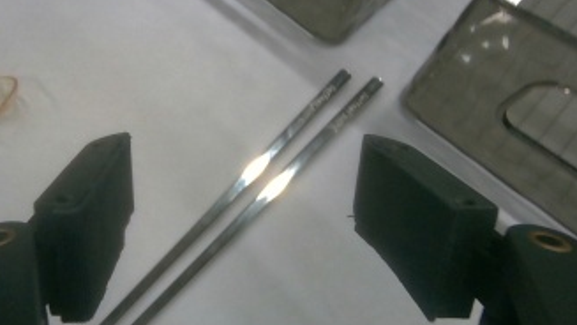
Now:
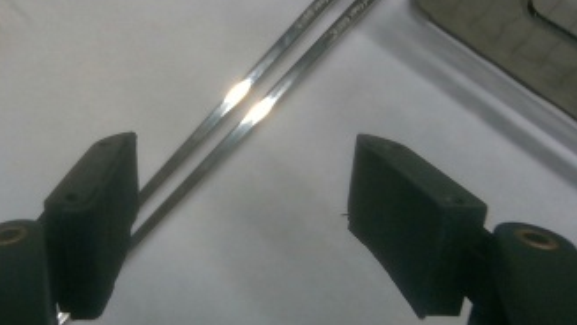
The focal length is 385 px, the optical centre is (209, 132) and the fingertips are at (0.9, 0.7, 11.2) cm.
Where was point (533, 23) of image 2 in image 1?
[507, 131]
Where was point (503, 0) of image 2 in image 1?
[481, 108]
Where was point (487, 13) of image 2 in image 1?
[468, 117]
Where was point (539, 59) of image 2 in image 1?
[516, 161]
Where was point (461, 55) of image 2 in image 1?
[447, 151]
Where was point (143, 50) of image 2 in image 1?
[160, 133]
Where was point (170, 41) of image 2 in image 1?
[185, 126]
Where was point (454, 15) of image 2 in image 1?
[439, 116]
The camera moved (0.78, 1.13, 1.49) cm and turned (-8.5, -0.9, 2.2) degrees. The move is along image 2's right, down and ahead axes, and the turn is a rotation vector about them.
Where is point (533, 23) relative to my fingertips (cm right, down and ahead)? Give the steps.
In image 1: (507, 131)
Lens distortion: small
Without the rotation = (507, 131) rotated by (8.5, 0.9, -2.2) degrees = (520, 61)
Disparity in y = 61 − 23 = 38 px
Pixels from centre = 61 − 132 = -71 px
Depth = (focal length × move down − pixels from centre × move ahead) ÷ disparity = (385 × 1.13 − (-71) × 1.49) ÷ 38 = (435.05 − (-105.79)) ÷ 38 = 540.84 ÷ 38 = 14.2 cm
Right of the camera ≈ 12.1 cm
Down from the camera ≈ -4.1 cm
From the fingertips = (right, down, depth) − fingertips = (12.1, -4.1, 14.2) − (0.9, 0.7, 11.2) = (11.2, -4.8, 3.0) cm
Would closing now pinch that exact spot? no
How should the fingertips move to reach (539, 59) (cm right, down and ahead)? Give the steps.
In image 1: (516, 161)
Lens distortion: small
Without the rotation = (516, 161) rotated by (8.5, 0.9, -2.2) degrees = (526, 92)
Disparity in y = 92 − 59 = 33 px
Pixels from centre = 92 − 132 = -40 px
Depth = (focal length × move down − pixels from centre × move ahead) ÷ disparity = (385 × 1.13 − (-40) × 1.49) ÷ 33 = (435.05 − (-59.6)) ÷ 33 = 494.65 ÷ 33 = 15.0 cm
Right of the camera ≈ 13.0 cm
Down from the camera ≈ -2.9 cm
From the fingertips = (right, down, depth) − fingertips = (13.0, -2.9, 15.0) − (0.9, 0.7, 11.2) = (12.1, -3.6, 3.8) cm
Would closing now pinch that exact spot? no
